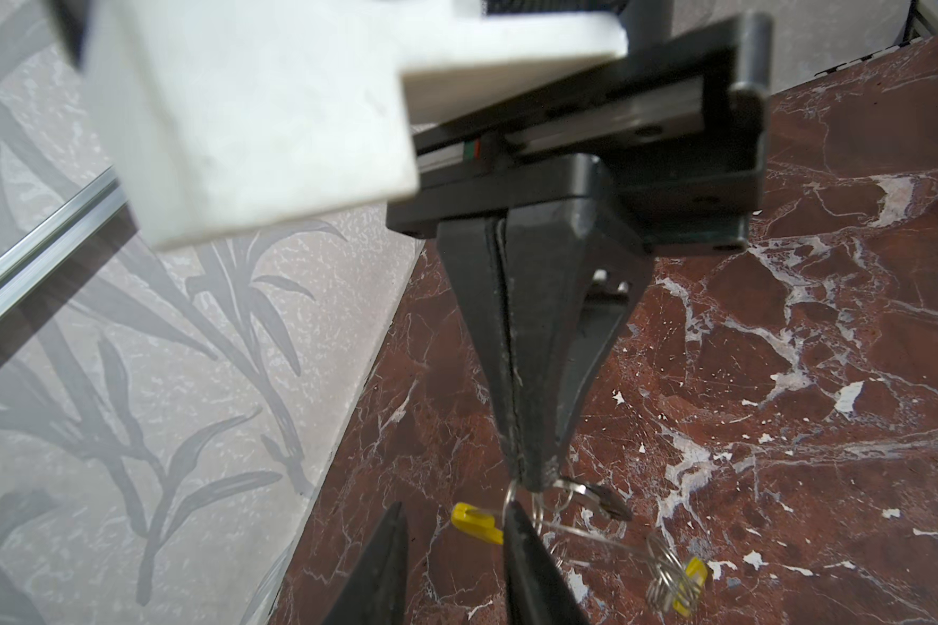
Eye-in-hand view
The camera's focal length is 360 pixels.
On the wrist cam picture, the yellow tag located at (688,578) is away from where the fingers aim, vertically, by 17.6 cm down.
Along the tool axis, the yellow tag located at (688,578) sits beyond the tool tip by 8.3 cm.
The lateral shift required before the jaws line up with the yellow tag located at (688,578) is 16.5 cm to the right.
